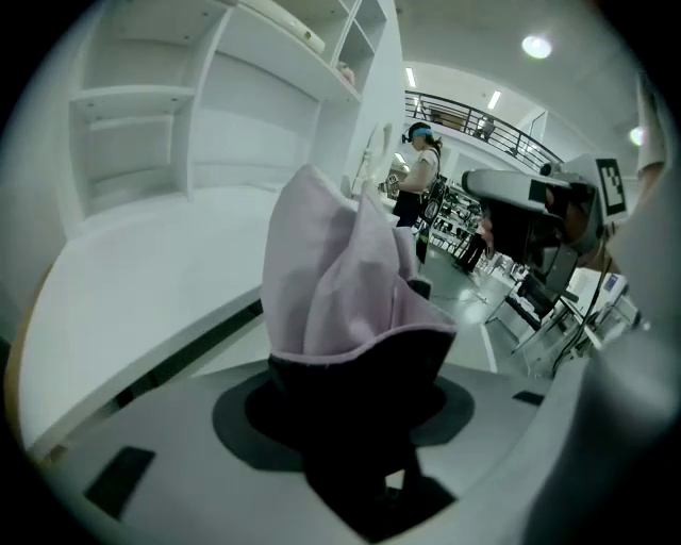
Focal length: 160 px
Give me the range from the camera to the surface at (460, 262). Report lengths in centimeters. Roughly 278.3cm.
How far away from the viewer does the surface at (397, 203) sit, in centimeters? Looks like 124.8cm.
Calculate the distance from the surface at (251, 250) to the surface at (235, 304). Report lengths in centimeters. Somewhere around 8.3cm.
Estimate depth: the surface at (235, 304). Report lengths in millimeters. The surface at (235, 304) sits about 114mm away.
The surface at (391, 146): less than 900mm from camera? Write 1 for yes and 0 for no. 0
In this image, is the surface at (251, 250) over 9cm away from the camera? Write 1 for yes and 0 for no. 1
